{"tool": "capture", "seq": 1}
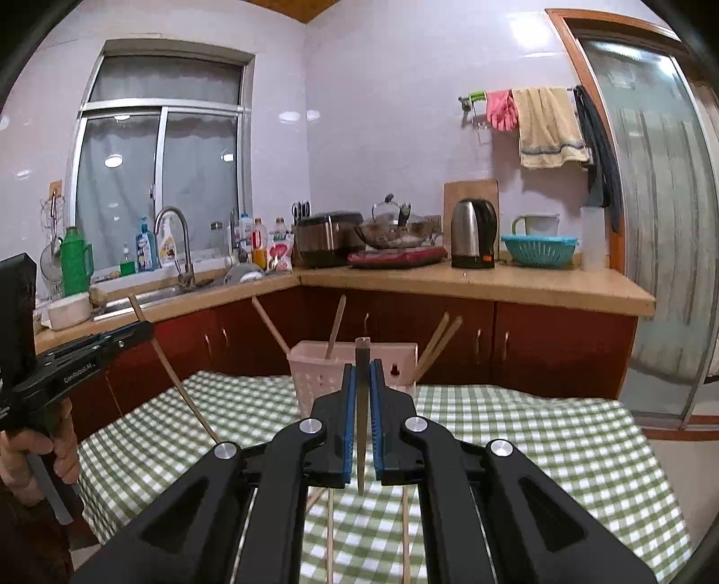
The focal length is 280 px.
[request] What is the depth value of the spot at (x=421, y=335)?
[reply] about 0.755 m
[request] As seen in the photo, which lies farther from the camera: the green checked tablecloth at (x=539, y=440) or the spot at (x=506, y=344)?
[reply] the spot at (x=506, y=344)
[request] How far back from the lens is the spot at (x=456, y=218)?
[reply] about 0.835 m
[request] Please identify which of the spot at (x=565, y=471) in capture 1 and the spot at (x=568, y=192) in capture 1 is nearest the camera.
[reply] the spot at (x=565, y=471) in capture 1
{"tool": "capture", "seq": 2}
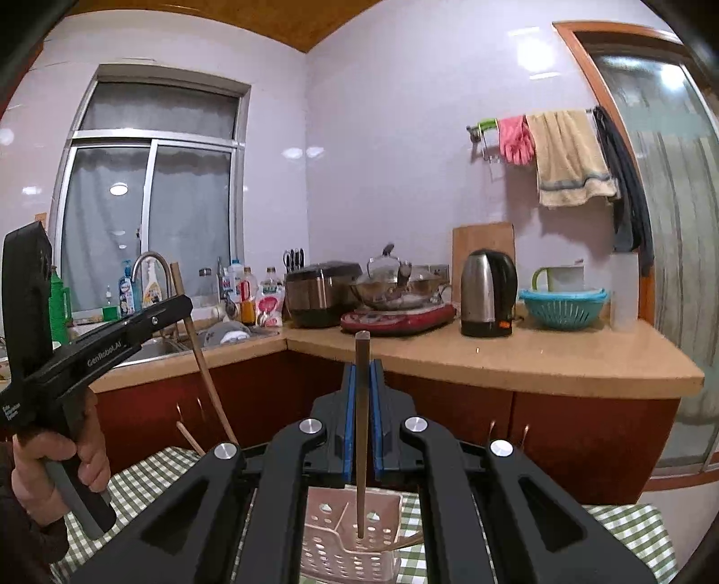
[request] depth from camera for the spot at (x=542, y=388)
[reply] about 0.387 m
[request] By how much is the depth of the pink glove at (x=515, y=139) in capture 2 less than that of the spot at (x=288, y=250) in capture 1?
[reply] 0.574 m
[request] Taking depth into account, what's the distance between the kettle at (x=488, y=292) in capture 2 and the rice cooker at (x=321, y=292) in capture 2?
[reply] about 0.578 m
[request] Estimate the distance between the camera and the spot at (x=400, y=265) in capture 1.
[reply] about 0.902 m
